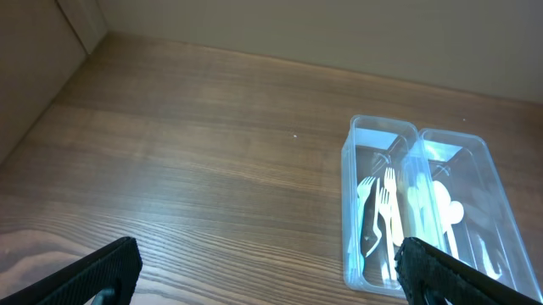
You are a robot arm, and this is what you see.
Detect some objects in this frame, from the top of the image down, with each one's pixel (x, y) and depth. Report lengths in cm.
clear plastic bin: [373, 145], 59.9 cm
white plastic fork: [389, 182], 57.0 cm
white plastic fork: [364, 188], 56.1 cm
white plastic spoon: [443, 197], 55.8 cm
white plastic fork: [385, 207], 54.0 cm
white plastic spoon: [456, 210], 54.5 cm
clear plastic bin: [488, 239], 50.0 cm

